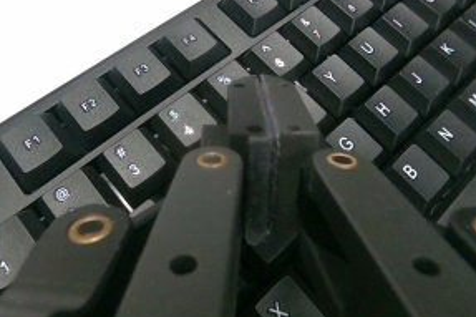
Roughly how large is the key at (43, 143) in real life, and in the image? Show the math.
Actual size ~ 1.8 cm
Edges: (8, 169), (63, 130)
Size in pixels = sqrt((63 - 8)**2 + (169 - 130)**2) = 67 px
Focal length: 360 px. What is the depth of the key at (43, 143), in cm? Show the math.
Depth = focal length * actual size / size in pixels = 360 * 1.8 / 67 = 9.7 cm
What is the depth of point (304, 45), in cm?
12.3
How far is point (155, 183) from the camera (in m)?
0.099
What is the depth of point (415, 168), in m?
0.107
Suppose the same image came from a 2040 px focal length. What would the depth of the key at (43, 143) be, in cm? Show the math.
Depth = focal length * actual size / size in pixels = 2040 * 1.8 / 67 = 54.8 cm
